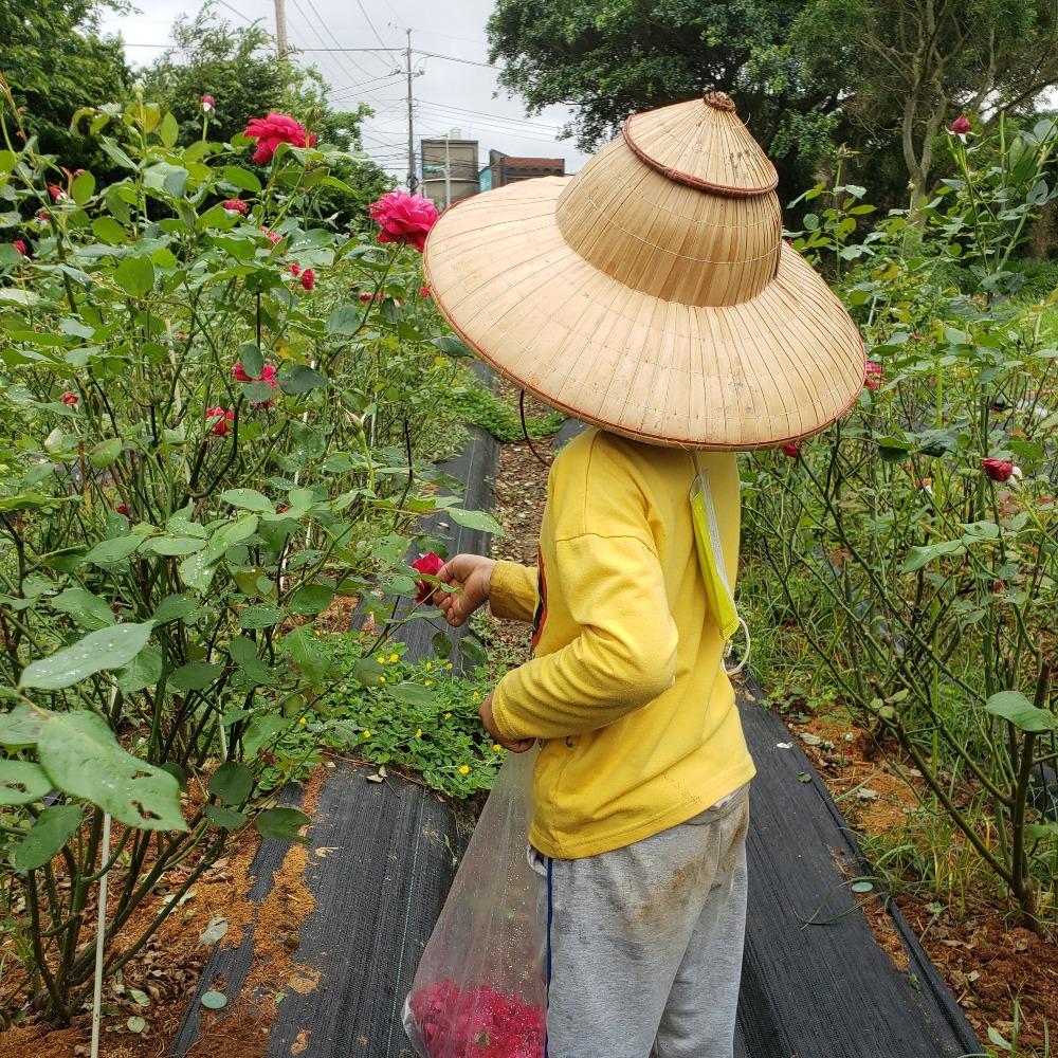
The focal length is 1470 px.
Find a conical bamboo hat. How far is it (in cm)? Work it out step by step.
Location: (654, 289)
Opposite edges: (441, 219), (863, 362)
Apparent span = sqrt((863 - 441)^2 + (362 - 219)^2) = 446 px
Physical span ≈ 41.6 cm
Depth = focal length * physical span / apparent span = 1470 * 41.6 / 446 = 137.1 cm
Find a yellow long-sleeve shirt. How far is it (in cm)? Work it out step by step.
Location: (620, 648)
Opposite edges: (617, 847), (626, 441)
Apparent span = sqrt((626 - 617)^2 + (847 - 441)^2) = 406 px
Physical span ≈ 39.3 cm
Depth = focal length * physical span / apparent span = 1470 * 39.3 / 406 = 142.3 cm
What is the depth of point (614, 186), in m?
1.37
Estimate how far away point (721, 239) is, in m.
1.36
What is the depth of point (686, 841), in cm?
144.8
